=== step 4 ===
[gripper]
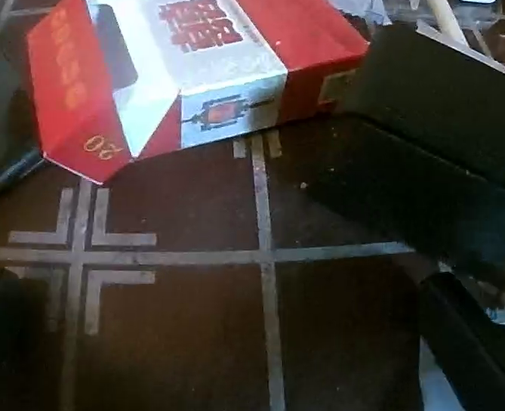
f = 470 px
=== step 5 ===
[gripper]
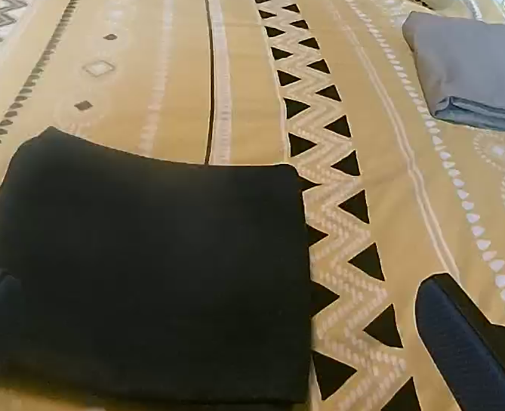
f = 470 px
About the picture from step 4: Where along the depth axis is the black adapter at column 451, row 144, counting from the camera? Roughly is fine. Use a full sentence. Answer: Relative to the camera, the black adapter at column 451, row 144 sits at a depth of 9 centimeters.
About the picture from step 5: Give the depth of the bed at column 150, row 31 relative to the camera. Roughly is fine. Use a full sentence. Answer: Looking through the camera, the bed at column 150, row 31 is about 69 centimeters away.
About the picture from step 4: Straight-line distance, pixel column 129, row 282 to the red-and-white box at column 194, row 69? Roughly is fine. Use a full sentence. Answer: The straight-line distance between pixel column 129, row 282 and the red-and-white box at column 194, row 69 is 6 centimeters.
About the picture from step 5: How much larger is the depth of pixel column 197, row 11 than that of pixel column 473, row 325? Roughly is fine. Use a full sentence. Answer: From the camera, pixel column 197, row 11 is more distant than pixel column 473, row 325 by 67 centimeters.
